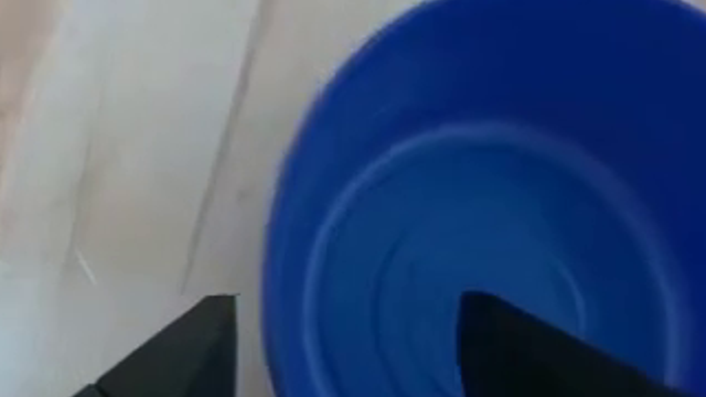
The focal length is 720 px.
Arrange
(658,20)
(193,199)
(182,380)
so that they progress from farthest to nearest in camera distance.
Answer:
(193,199)
(658,20)
(182,380)

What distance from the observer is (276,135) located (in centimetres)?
17.1

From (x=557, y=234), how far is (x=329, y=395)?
62 mm

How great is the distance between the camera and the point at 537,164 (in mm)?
160

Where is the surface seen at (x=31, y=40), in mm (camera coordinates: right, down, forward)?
(-75, -37, 160)

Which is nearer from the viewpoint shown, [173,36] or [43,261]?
[43,261]

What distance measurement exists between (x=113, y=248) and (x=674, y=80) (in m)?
0.121

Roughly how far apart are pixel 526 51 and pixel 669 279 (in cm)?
5.9

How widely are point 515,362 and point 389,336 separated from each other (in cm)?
6.6

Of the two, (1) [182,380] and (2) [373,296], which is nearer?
(1) [182,380]

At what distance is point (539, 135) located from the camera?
0.157 m

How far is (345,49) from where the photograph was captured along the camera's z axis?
182mm

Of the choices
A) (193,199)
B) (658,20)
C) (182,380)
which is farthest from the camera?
(193,199)

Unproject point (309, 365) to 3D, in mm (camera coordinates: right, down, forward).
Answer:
(-9, 33, 140)

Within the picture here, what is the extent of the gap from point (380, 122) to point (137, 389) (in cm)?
8.7

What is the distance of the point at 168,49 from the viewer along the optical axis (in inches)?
6.65

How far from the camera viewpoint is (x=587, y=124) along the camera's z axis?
0.154 m

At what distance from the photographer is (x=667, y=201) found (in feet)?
0.518

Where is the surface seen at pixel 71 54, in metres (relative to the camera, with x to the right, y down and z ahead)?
(-0.066, -0.034, 0.162)

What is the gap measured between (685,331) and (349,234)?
0.242 feet

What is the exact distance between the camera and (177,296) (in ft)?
0.510

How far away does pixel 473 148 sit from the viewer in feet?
0.518

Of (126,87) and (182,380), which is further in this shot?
(126,87)
